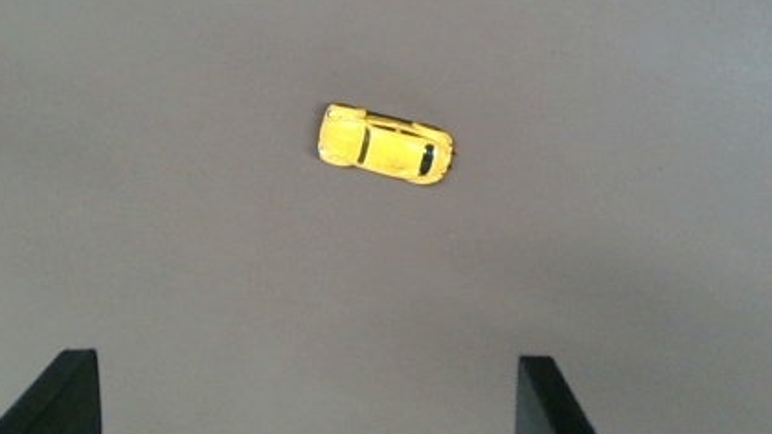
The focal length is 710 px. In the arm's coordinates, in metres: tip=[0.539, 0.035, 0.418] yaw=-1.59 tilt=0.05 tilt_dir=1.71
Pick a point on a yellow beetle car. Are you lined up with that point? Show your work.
Yellow beetle car: pixel (390, 146)
Going straight down, the gripper lands at: (369, 124)
Offset right in the picture ~ 0.016 m
Offset up in the picture ~ -0.016 m
Picture right, in the arm's axes = (cos(yaw), sin(yaw)) = (cos(-1.59), sin(-1.59)) = (-0.019, -1.000)
Picture up, in the arm's axes = (-sin(yaw), cos(yaw)) = (1.000, -0.019)
Move = offset right * picture right + offset up * picture up = 0.016 * (-0.019, -1.000) + (-0.016) * (1.000, -0.019) = (-0.016, -0.016) m
New position = tip + move = (0.539, 0.035) + (-0.016, -0.016) = (0.523, 0.019) m
Distance to move = sqrt((-0.016)**2 + (-0.016)**2) = 0.023 m
Lined up (within 0.02 m)? 0.023 >= 0.02, so no
